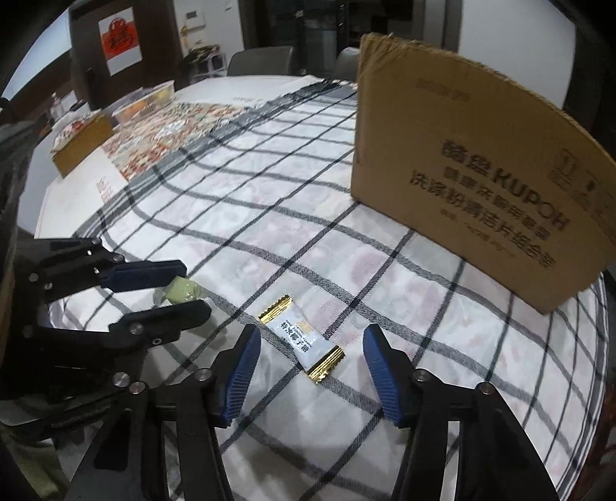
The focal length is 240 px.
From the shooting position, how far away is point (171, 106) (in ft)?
1.831

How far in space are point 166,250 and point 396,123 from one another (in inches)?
8.84

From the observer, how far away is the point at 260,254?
191mm

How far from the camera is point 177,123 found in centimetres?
42.1

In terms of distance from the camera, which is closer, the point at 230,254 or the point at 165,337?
the point at 165,337

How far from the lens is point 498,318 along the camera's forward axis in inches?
5.80

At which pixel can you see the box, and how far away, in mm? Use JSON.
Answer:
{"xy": [481, 185], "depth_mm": 122}

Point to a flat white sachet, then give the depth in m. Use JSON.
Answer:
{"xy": [301, 339], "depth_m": 0.143}

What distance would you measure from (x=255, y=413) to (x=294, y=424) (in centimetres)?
2.5

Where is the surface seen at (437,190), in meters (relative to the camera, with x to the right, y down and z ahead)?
(0.092, -0.055, 0.151)

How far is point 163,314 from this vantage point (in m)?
0.102

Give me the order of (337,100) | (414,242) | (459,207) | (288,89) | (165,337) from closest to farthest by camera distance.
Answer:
(165,337) < (459,207) < (414,242) < (337,100) < (288,89)

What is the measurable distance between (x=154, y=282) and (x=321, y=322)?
0.114 metres

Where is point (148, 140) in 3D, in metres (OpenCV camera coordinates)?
(-0.374, -0.288, 0.393)

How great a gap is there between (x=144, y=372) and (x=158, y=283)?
0.078 metres

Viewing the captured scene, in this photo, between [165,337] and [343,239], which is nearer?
[165,337]

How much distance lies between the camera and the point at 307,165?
259 millimetres

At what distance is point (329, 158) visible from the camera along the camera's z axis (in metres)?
0.267

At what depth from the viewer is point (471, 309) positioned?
155 millimetres
